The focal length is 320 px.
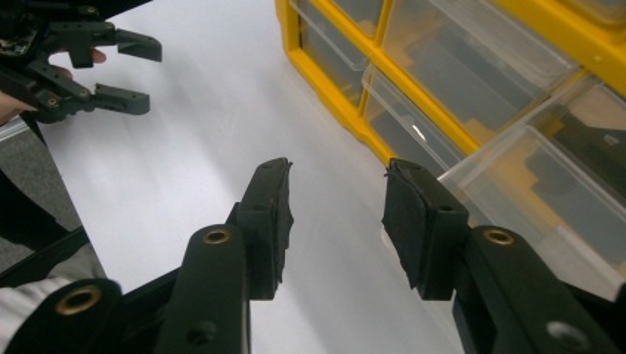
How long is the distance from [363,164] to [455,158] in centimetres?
12.2

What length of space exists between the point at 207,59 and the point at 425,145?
298 mm

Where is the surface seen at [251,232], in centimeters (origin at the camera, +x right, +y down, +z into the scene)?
(-1.4, 1.3, 7.6)

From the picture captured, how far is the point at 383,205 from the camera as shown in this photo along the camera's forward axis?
329mm

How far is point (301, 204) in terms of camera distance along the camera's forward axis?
327mm

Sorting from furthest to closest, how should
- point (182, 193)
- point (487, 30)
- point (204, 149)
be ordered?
point (204, 149), point (182, 193), point (487, 30)

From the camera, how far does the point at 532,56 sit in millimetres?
147

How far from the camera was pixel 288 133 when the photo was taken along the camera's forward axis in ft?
1.184

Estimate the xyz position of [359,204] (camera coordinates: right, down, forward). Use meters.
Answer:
(0.048, 0.028, 0.327)

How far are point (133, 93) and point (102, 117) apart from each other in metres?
0.133

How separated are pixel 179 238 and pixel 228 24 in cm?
29.2

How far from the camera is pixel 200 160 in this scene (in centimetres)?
34.6

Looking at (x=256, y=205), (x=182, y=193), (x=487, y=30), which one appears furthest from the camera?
(x=182, y=193)

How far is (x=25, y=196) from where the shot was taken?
0.450 metres

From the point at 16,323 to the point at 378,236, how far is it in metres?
0.413

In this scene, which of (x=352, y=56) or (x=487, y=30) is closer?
(x=487, y=30)

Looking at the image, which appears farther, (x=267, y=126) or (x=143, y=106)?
(x=267, y=126)

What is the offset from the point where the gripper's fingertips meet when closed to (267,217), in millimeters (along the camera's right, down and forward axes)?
(-19, 3, -37)

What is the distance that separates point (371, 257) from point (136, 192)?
24.6cm

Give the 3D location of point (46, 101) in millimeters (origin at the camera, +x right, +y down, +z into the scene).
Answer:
(-206, -59, 246)

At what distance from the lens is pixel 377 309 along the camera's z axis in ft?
0.940

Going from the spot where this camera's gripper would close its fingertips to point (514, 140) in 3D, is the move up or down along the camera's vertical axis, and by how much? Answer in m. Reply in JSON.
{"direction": "up", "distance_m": 0.023}

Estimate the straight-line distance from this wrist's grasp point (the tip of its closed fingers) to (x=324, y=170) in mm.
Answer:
231

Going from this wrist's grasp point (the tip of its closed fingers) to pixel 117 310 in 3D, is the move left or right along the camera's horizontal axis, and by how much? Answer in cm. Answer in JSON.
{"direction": "left", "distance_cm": 4.3}

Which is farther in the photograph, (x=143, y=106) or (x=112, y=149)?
(x=112, y=149)

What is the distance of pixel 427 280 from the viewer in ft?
0.265

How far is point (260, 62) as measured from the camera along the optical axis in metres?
0.403
